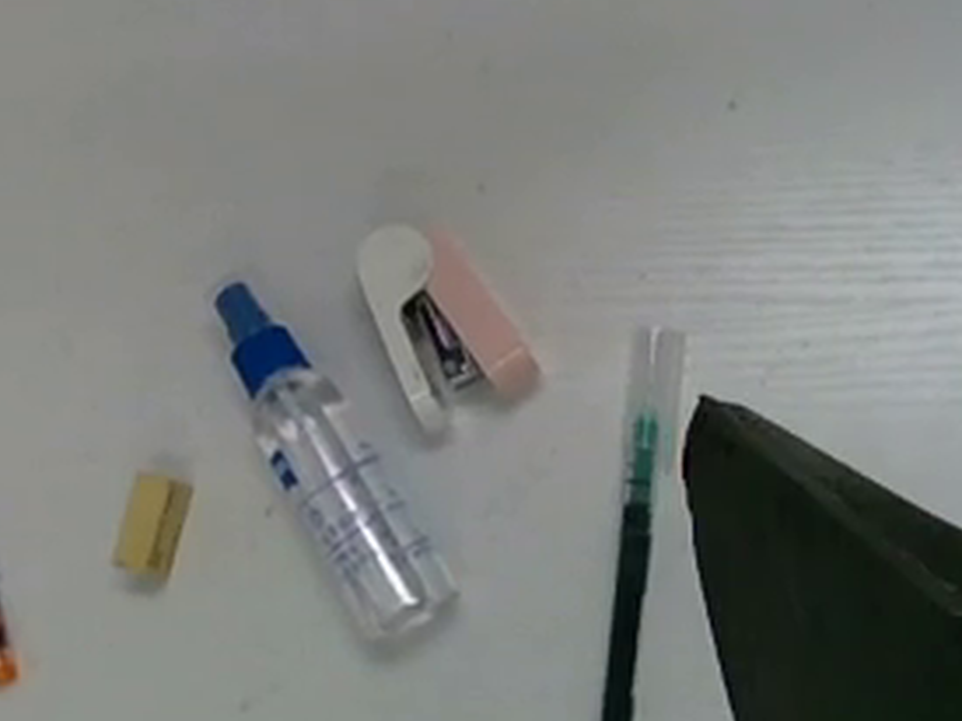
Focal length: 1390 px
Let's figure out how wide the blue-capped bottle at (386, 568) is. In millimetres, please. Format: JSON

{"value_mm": 30}

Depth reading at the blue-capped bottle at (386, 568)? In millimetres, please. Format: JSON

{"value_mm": 420}

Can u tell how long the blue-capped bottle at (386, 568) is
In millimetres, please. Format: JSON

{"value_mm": 129}

